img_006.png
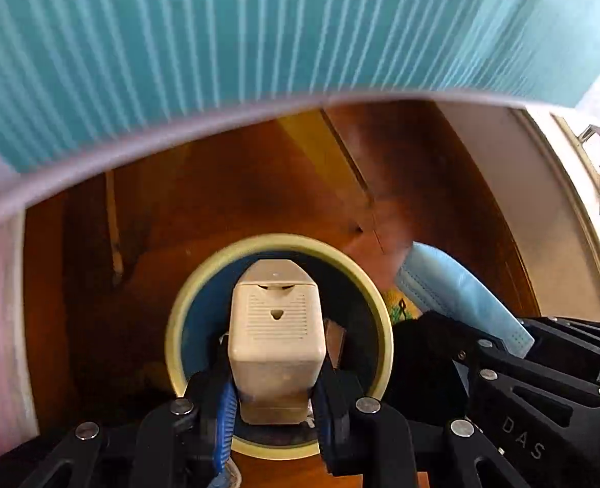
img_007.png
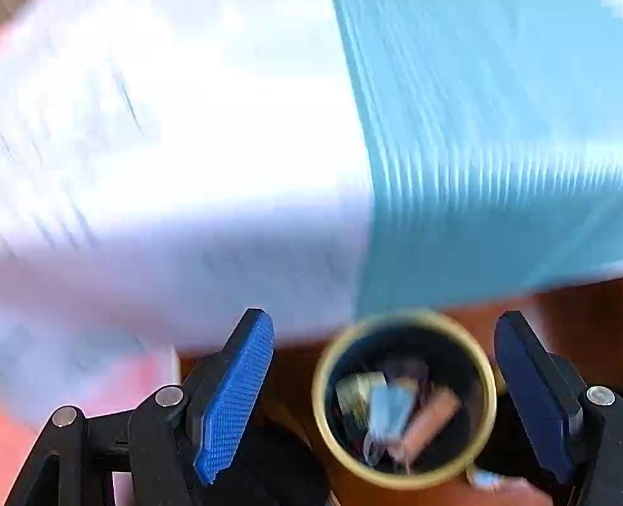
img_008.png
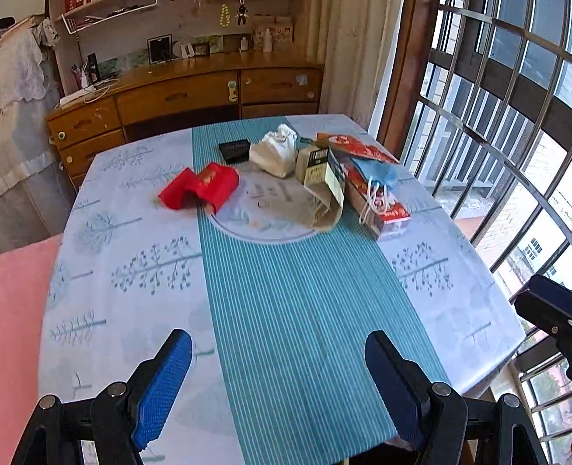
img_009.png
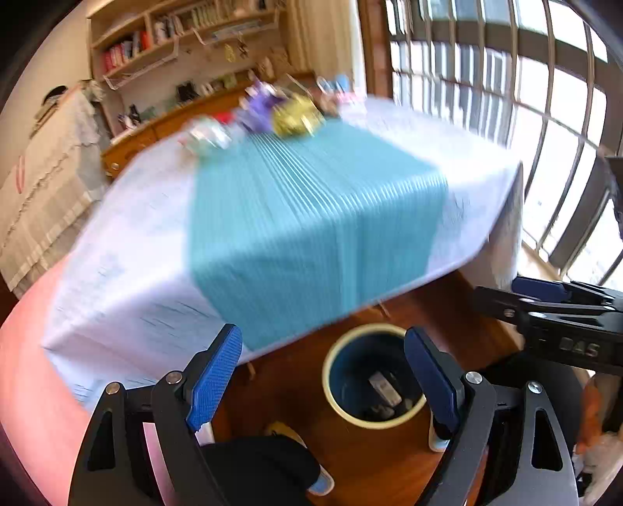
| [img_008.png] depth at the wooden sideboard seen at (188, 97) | 89.3 cm |
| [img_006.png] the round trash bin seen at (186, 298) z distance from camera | 29.6 cm |
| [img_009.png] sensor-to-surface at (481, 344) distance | 65.2 cm |
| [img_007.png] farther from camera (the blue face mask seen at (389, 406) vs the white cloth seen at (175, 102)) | the blue face mask |
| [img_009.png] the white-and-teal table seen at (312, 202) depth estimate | 15.1 cm |
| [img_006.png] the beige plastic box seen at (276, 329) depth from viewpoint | 7.4 cm |
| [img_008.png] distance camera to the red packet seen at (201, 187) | 34.7 cm |
